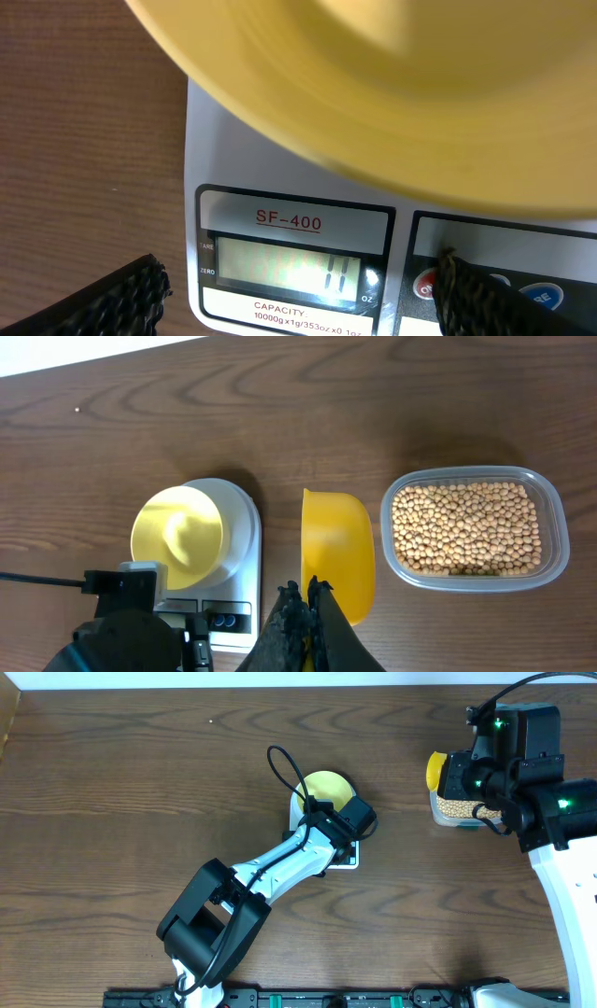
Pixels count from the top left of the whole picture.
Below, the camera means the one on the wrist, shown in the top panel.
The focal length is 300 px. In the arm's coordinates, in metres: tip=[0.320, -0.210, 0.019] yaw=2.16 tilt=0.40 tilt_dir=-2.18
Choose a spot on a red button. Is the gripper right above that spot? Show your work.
Red button: at (424, 286)
Going straight down, the gripper lands at: (302, 263)
Offset right in the picture ≈ 0.041 m
Offset up in the picture ≈ -0.005 m
Picture right, in the arm's axes = (cos(yaw), sin(yaw)) = (cos(2.16), sin(2.16)) = (-0.556, 0.831)
Picture up, in the arm's axes = (-sin(yaw), cos(yaw)) = (-0.831, -0.556)
Move = offset right × picture right + offset up × picture up = 0.041 × (-0.556, 0.831) + (-0.005) × (-0.831, -0.556) = (-0.019, 0.037) m
Target = tip + move = (0.320, -0.210) + (-0.019, 0.037) = (0.301, -0.173) m
Distance to move = √((-0.019)² + 0.037²) = 0.042 m
Lined up (within 0.02 m)? 0.042 ≥ 0.02, so no
